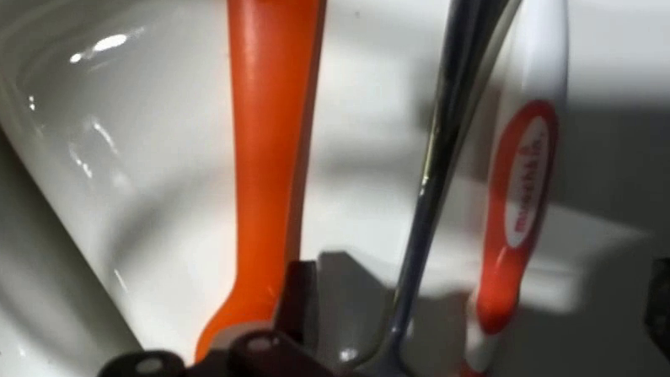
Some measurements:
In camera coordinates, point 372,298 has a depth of 7.3 inches.
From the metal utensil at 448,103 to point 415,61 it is 0.6 inches.
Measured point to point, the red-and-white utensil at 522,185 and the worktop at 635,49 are 1.9 inches apart.
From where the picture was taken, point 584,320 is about 7.6 inches away.
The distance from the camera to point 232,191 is 6.8 inches.
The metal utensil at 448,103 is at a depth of 6.6 inches.
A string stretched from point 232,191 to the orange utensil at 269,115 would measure 1.0 inches.
